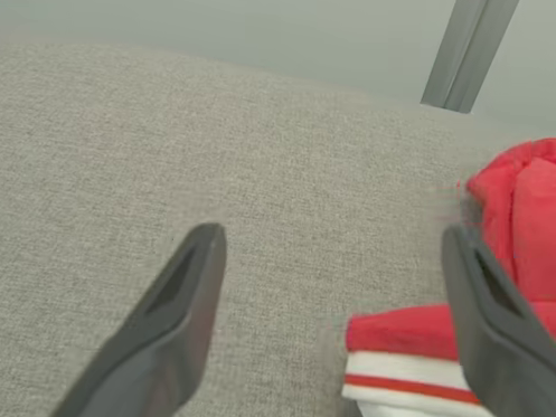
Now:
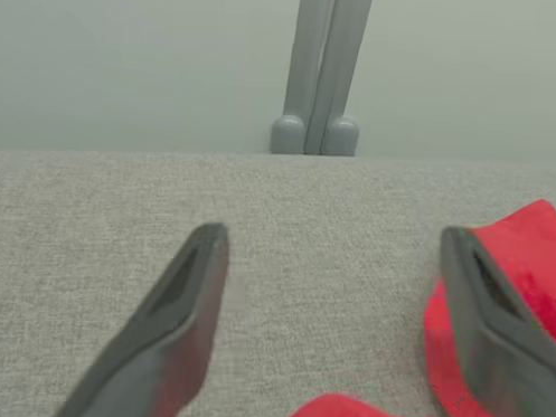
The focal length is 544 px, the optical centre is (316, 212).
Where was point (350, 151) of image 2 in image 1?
hidden
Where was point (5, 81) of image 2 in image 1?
[216, 43]
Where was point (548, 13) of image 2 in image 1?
out of view
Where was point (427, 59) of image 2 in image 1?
[552, 74]
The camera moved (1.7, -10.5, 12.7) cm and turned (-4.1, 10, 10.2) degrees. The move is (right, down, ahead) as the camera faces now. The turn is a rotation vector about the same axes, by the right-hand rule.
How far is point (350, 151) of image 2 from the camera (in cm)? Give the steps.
In image 1: hidden, so can't triangulate
Depth: about 67.6 cm
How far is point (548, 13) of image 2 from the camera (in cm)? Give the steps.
In image 1: out of view, so can't triangulate
Depth: about 62.5 cm
